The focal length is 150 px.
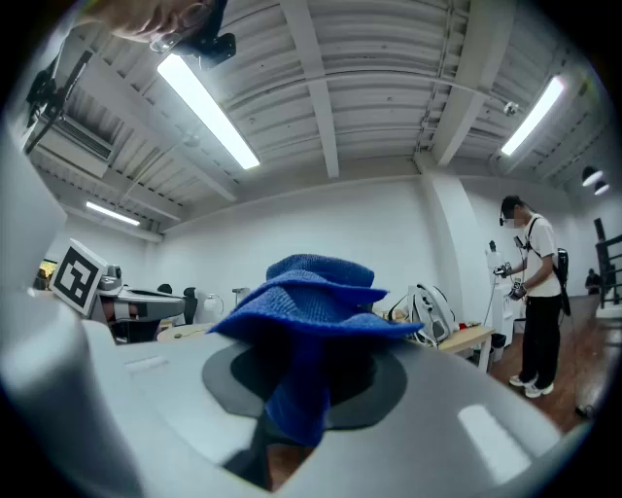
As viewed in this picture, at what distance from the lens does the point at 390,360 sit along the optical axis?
0.160 ft
